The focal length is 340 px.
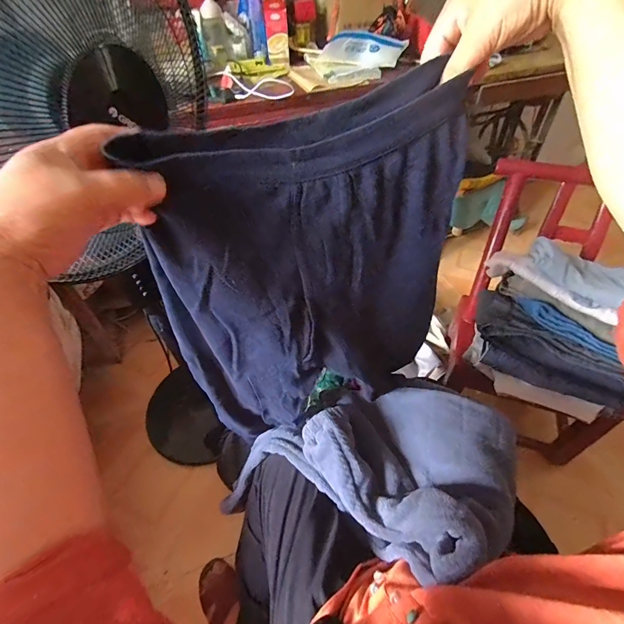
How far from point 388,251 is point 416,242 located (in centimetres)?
3.8

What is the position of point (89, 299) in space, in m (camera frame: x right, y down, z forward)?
(-0.738, -0.042, 1.136)

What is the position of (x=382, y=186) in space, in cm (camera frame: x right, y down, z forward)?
(7.1, -12.7, 34.8)

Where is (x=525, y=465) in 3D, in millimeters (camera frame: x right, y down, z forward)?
(610, 440, 980)

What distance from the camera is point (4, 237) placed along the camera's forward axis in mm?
210

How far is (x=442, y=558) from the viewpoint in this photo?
374 millimetres

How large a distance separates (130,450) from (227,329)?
0.946 m

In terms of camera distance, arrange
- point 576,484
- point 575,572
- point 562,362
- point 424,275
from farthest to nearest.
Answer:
point 576,484 → point 562,362 → point 424,275 → point 575,572

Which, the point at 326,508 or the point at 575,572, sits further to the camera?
the point at 326,508

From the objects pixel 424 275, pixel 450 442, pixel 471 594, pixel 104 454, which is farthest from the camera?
pixel 104 454

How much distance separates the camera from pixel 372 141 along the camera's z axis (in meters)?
0.322

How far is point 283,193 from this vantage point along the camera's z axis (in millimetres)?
326

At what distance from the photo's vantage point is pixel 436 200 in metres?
0.376

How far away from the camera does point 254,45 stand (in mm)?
975

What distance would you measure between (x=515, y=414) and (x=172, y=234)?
41.78 inches

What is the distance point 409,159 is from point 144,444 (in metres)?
1.171

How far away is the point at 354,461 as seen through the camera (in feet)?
1.650

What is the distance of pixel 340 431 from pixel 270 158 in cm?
39.5

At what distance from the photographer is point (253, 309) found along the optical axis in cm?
38.6

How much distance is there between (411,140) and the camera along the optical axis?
1.085 ft

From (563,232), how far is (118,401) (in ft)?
4.520

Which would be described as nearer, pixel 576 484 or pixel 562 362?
pixel 562 362

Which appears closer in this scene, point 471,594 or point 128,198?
point 128,198
